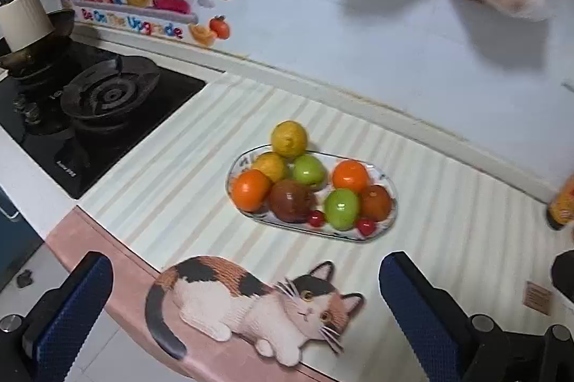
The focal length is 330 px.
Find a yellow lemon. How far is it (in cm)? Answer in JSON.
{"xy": [288, 136], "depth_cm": 51.7}
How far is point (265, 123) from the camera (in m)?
0.663
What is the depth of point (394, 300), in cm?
9.7
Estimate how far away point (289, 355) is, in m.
0.368
